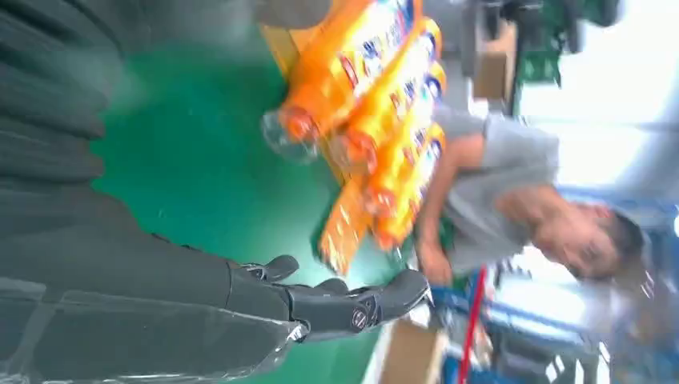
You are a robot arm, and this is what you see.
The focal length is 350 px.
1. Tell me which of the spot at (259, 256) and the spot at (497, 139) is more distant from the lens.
spot at (497, 139)
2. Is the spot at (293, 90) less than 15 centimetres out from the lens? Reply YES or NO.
NO.
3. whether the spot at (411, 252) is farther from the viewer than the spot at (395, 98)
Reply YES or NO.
YES.
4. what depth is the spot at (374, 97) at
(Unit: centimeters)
43.3
